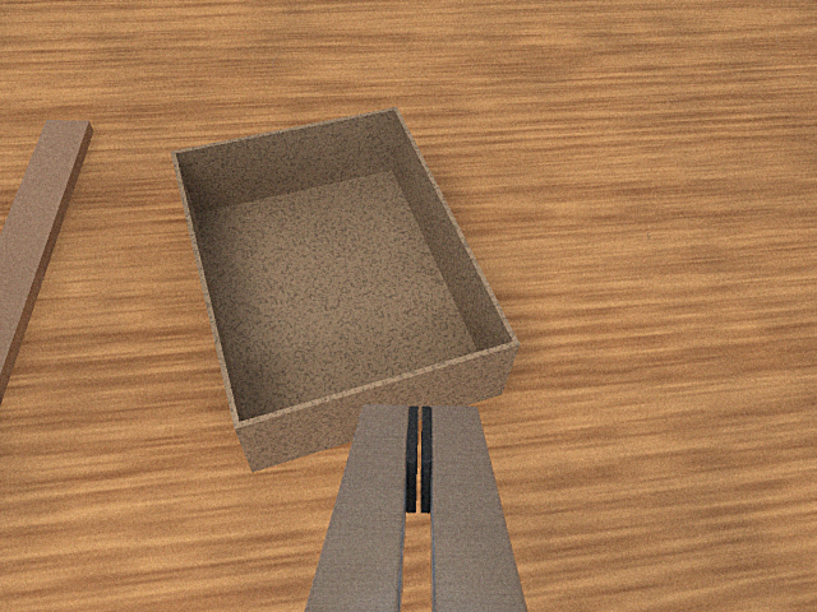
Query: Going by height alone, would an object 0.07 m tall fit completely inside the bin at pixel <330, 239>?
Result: No.
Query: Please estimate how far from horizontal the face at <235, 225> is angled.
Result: 0°.
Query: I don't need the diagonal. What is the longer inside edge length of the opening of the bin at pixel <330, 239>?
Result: 0.15 m.
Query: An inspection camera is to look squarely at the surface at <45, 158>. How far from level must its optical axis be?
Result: 90°.
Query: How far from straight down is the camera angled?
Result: 34°.
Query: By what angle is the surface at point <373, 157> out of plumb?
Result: 0°.
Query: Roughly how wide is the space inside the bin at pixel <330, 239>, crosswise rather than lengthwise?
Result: 0.12 m.
